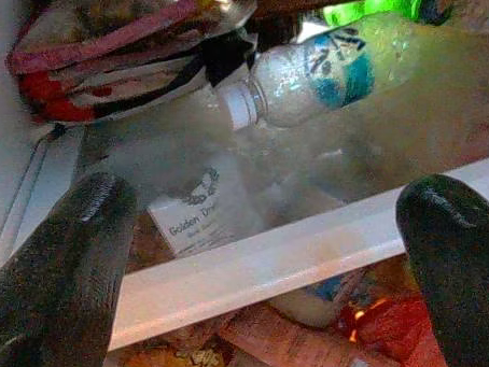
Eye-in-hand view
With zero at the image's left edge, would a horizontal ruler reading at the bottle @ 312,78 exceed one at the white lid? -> Yes.
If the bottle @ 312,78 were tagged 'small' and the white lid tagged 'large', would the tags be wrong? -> Yes.
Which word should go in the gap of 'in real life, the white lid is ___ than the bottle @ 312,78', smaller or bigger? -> Smaller.
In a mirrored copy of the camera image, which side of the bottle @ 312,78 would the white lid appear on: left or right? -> Right.
